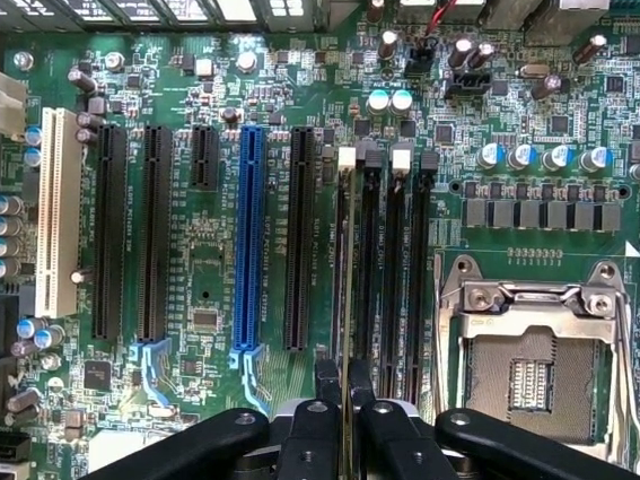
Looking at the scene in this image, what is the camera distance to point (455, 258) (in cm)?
18.3

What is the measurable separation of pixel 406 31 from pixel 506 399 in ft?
0.51

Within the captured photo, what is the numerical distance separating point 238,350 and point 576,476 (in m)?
0.12

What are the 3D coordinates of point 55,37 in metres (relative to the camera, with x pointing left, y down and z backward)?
(0.116, -0.089, -0.191)

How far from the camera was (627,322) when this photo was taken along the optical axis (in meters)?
0.18

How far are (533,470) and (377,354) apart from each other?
0.10 m

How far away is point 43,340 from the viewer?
0.597 ft

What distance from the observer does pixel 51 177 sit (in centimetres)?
17.7

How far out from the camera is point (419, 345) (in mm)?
180

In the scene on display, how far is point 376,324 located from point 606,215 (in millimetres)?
100

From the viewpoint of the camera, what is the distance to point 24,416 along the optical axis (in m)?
0.18

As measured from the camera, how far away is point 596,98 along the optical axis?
0.18 m

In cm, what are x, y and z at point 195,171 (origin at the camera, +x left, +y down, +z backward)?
(5.1, -2.8, -18.0)

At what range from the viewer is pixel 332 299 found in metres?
0.18

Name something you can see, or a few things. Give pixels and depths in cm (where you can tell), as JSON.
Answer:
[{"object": "empty silver processor socket", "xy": [532, 357], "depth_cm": 17.9}, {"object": "white latch", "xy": [345, 162], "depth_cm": 16.6}, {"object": "ram", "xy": [348, 278]}, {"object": "green motherboard", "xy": [183, 255], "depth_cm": 18.9}]
